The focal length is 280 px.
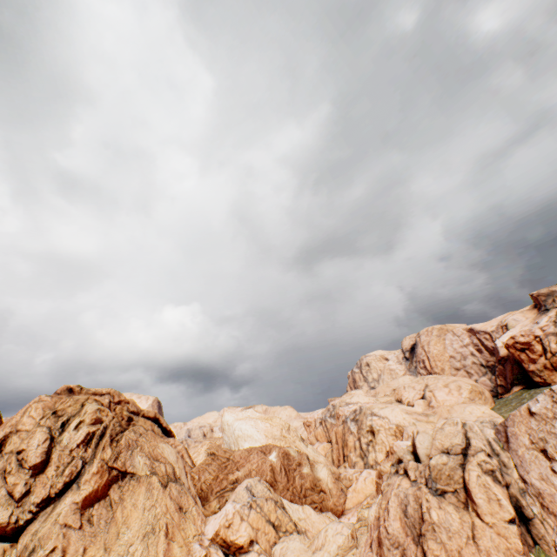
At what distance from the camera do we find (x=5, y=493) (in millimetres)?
28156

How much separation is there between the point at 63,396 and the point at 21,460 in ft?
38.1

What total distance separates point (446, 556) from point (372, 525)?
20.6 ft

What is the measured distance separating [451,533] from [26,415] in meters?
43.0

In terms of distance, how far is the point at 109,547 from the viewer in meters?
27.5

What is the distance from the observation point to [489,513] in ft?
53.1

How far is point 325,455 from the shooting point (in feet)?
234

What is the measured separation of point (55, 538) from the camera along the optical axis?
2550 cm

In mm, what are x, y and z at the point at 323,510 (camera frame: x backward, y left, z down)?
(-42812, -6890, 35655)

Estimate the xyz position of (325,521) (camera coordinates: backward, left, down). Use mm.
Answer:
(-39625, -6625, 34610)

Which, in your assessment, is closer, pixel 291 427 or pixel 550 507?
pixel 550 507

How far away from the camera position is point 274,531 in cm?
3422

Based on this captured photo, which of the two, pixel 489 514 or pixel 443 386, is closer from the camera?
pixel 489 514

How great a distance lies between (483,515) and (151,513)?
106ft

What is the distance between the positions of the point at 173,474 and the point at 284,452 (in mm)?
16722

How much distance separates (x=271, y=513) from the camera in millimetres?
35500

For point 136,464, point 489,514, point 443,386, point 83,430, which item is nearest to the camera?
point 489,514

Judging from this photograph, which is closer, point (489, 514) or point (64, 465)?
point (489, 514)

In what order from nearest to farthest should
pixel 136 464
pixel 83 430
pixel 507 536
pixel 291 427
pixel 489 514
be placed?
1. pixel 507 536
2. pixel 489 514
3. pixel 83 430
4. pixel 136 464
5. pixel 291 427

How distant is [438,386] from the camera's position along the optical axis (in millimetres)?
72125

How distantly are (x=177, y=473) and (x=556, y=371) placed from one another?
74.2 meters

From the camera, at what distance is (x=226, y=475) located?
41.1m

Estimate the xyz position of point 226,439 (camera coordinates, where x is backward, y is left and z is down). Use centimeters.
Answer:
(-5900, 1097, 3420)
